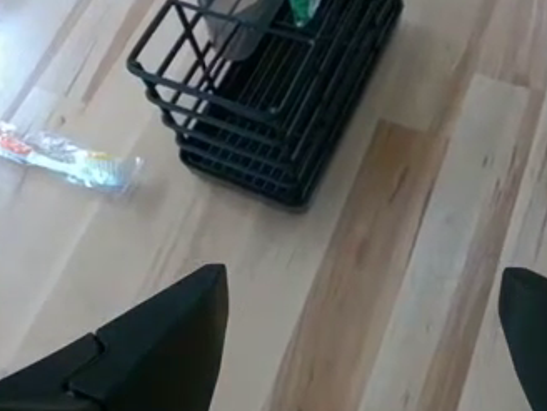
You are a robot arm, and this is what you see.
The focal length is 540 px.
**need distance the surface at <456, 32> to the surface at <189, 356>
No need to be exact.**
31 centimetres

**What's the distance from my viewpoint to the surface at <65, 283>? No need to be exact.**
31 centimetres

**How much distance lies between the surface at <449, 121> and the surface at <65, 283>, point to point? No need to be exact.**
24 centimetres

**Guess how far the surface at <349, 34> is from the lens. No need to be exact.**
33 centimetres

